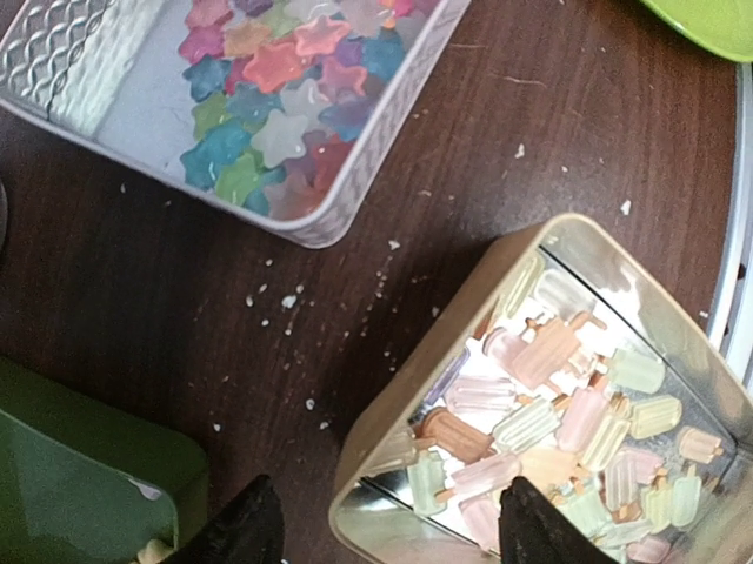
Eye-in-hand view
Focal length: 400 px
Is the pointing axis of your fingers within 2 inches of the green tray at (98, 481)? Yes or no?
no

